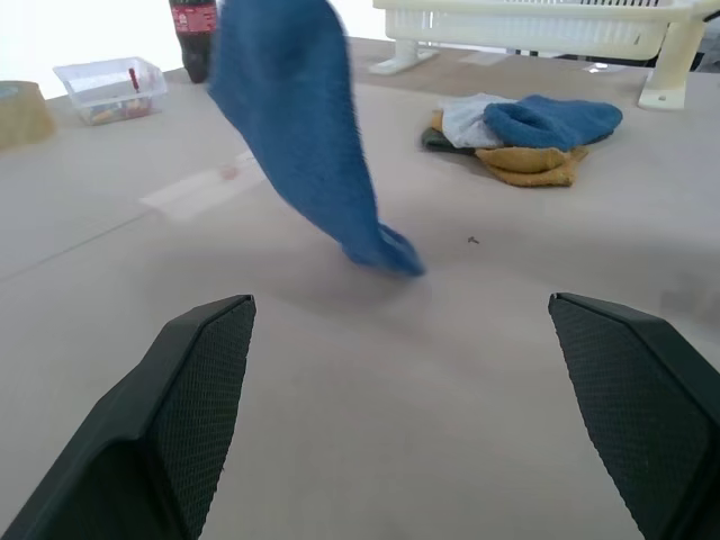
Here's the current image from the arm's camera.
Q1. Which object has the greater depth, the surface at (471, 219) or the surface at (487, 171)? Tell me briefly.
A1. The surface at (487, 171) sits farther back.

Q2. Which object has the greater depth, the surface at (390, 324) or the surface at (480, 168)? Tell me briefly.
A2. The surface at (480, 168) sits farther back.

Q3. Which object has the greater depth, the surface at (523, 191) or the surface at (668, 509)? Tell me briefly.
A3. The surface at (523, 191) sits farther back.

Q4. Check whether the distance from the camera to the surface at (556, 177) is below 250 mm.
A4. No

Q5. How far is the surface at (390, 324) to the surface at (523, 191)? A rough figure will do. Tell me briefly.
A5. Estimated: 174 mm.

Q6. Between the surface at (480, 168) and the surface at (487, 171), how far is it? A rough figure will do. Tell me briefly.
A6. About 8 mm apart.

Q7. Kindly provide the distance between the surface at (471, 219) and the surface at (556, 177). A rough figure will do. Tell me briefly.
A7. Just about 85 mm.

